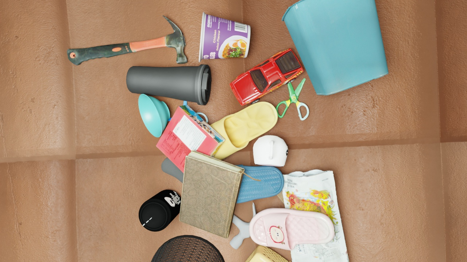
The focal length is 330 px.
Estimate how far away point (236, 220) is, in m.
0.899
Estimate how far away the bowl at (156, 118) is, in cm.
89.7
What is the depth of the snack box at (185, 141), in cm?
87.0
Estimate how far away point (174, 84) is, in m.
0.831
